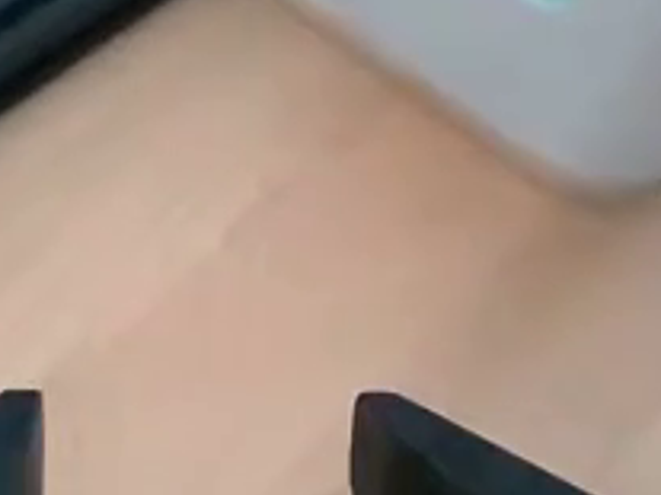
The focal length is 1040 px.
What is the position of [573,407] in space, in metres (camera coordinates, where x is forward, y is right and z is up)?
(0.240, 0.051, -0.035)

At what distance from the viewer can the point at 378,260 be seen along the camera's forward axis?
9.91 inches

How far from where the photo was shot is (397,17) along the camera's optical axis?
274 mm

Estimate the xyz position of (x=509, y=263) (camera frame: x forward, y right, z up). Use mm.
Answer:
(259, 40, -4)

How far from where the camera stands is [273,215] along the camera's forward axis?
0.25 meters

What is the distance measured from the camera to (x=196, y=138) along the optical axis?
0.26 meters

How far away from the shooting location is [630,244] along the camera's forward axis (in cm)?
26.9

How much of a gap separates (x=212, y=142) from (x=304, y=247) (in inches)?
1.47

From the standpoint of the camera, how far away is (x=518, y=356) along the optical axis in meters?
0.24

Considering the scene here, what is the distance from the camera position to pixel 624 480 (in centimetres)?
23.3

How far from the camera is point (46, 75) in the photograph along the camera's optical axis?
10.20 inches

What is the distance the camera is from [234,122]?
0.27 metres

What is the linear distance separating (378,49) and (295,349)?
9.4cm

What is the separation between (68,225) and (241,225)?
0.04 meters

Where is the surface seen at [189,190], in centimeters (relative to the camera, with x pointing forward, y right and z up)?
(25.2, -3.5, 1.4)
